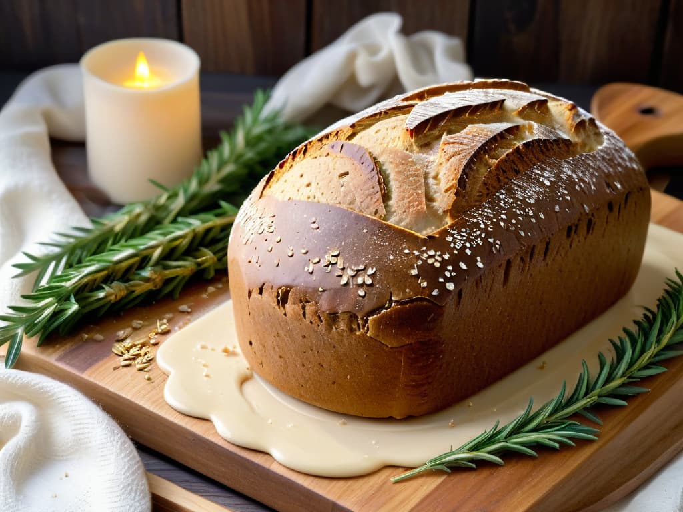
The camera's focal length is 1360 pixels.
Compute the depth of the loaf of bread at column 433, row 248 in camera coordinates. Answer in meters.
Roughly 0.636 m from the viewpoint.
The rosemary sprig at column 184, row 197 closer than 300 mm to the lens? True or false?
false
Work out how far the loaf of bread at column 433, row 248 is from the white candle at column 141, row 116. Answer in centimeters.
I get 25.5 cm.
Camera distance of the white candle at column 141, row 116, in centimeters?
Somewhere near 81.5 cm.
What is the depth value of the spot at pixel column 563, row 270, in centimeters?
Looks like 68.6 cm.
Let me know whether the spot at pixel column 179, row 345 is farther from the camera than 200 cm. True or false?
false
